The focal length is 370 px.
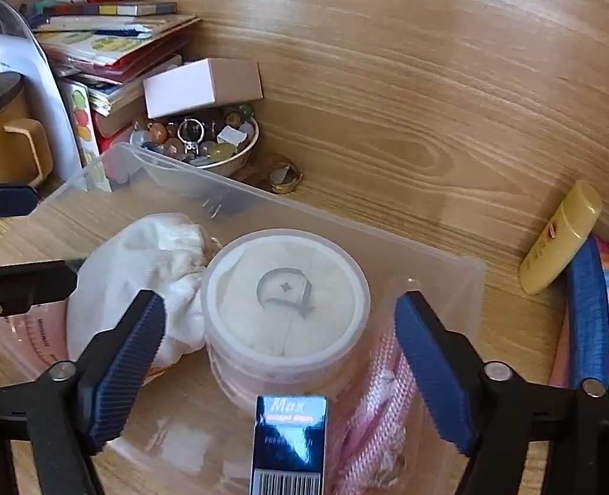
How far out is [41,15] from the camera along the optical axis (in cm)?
25.2

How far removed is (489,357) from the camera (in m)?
0.239

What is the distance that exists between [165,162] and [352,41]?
0.547 feet

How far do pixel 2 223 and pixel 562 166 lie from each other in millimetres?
502

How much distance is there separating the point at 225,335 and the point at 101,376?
0.198ft

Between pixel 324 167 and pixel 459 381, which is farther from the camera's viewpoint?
pixel 324 167

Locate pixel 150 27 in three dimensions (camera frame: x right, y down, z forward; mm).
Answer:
(-118, -168, 228)

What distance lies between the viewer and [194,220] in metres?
0.279

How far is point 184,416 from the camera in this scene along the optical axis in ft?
0.635

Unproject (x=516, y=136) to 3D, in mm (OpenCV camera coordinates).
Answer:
(169, -82, 245)

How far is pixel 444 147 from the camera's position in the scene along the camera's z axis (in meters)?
0.277

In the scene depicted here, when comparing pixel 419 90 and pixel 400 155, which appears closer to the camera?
pixel 419 90

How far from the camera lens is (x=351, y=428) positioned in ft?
0.440

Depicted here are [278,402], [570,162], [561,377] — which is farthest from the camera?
[570,162]

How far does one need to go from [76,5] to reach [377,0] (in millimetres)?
280

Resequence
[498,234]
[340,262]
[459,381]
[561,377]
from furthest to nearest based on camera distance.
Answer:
[498,234], [561,377], [340,262], [459,381]

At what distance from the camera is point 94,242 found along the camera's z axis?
0.267 m

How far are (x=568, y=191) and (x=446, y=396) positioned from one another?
268 millimetres

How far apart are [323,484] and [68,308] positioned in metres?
0.151

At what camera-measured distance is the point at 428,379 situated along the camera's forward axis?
0.302 ft

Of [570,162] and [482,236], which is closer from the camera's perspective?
[570,162]

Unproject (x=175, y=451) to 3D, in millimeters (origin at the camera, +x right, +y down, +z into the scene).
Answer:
(-70, 120, 178)

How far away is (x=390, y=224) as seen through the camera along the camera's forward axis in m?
0.324
